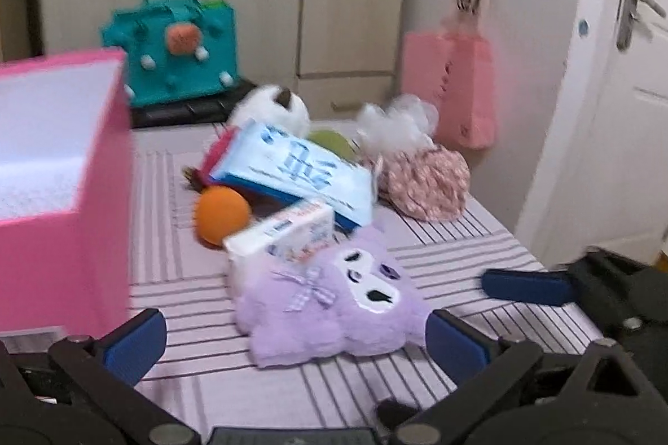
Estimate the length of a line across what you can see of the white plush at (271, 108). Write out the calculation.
Physical span: about 6.6 cm
Edges: (239, 102), (308, 115)
Span in the image = sqrt((308 - 239)^2 + (115 - 102)^2) = 70 px
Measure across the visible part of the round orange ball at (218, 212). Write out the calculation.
Physical span: about 4.0 cm
Edges: (196, 230), (241, 195)
Span in the image = sqrt((241 - 196)^2 + (230 - 195)^2) = 57 px
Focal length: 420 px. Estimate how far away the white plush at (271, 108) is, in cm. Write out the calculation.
Distance from the camera = focal length * physical span / span in the image = 420 * 6.6 / 70 = 39.6 cm
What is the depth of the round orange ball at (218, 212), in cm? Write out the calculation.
Distance from the camera = focal length * physical span / span in the image = 420 * 4.0 / 57 = 29.5 cm
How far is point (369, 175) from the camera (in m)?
0.355
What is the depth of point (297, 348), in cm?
20.3
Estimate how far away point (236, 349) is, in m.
0.222
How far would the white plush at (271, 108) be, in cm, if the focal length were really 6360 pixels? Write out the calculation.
Distance from the camera = focal length * physical span / span in the image = 6360 * 6.6 / 70 = 599.7 cm
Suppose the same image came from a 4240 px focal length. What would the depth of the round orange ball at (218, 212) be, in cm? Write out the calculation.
Distance from the camera = focal length * physical span / span in the image = 4240 * 4.0 / 57 = 297.5 cm
